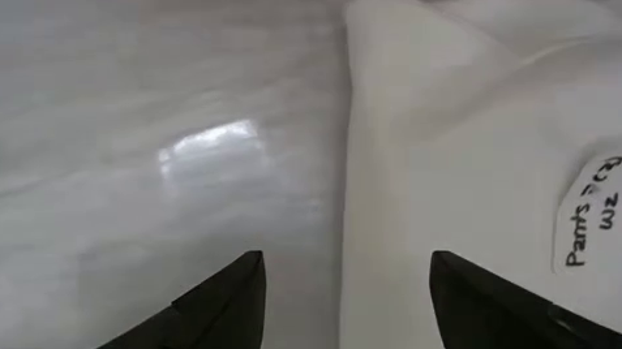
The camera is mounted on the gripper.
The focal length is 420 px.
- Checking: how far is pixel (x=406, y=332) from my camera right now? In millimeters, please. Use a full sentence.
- Along the camera's viewing axis, pixel (x=406, y=332) is 166 mm out.
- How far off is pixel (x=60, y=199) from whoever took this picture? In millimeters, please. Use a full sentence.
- The distance between the lens and pixel (x=60, y=199) is 146 mm.
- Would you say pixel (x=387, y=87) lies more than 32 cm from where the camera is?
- no
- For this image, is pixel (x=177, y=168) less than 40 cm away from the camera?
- yes
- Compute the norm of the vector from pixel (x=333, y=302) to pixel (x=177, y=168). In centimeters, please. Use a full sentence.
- The distance of pixel (x=333, y=302) from pixel (x=177, y=168) is about 7.9 cm.
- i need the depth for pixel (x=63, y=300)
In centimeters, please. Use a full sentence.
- The z-distance from the camera to pixel (x=63, y=300) is 14.3 cm.
